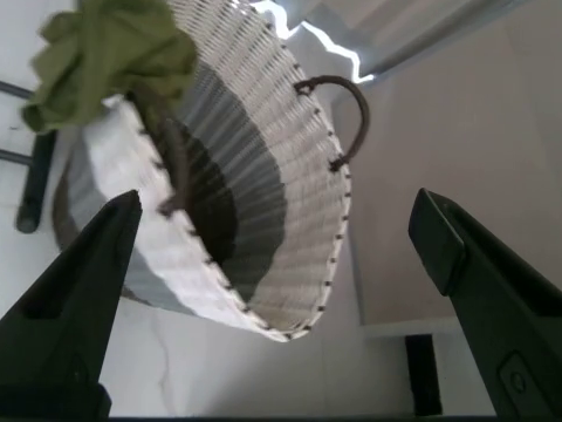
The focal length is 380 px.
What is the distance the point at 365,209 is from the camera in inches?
50.50

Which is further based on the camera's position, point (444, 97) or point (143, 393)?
point (444, 97)

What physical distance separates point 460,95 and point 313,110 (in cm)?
70.1

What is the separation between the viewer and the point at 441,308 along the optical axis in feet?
3.472

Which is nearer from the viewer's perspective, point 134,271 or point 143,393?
point 134,271

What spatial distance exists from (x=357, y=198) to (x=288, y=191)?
0.644 meters

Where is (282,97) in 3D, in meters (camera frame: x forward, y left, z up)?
(0.652, -0.001, 0.194)

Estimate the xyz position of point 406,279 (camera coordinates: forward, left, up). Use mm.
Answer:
(1140, -363, -201)

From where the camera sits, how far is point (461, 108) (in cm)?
111.5

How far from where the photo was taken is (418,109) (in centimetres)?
121.0

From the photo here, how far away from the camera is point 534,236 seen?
36.62 inches

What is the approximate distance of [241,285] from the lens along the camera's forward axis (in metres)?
0.665

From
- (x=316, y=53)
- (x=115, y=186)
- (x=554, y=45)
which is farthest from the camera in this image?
(x=316, y=53)

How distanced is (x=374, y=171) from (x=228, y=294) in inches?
38.31

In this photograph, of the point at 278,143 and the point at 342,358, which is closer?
the point at 278,143

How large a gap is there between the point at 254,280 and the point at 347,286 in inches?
25.41

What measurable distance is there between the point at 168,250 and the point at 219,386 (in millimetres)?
548

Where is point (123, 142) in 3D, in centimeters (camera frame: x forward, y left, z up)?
(40.0, 17.4, 7.5)

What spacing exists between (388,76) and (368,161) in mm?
293

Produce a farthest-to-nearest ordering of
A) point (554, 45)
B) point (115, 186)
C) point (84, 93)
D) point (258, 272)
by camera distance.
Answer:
point (554, 45)
point (258, 272)
point (115, 186)
point (84, 93)

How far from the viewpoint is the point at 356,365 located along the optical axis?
1.160 meters

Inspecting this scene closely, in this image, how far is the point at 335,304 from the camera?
1.173 metres

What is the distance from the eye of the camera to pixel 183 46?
40.1 centimetres
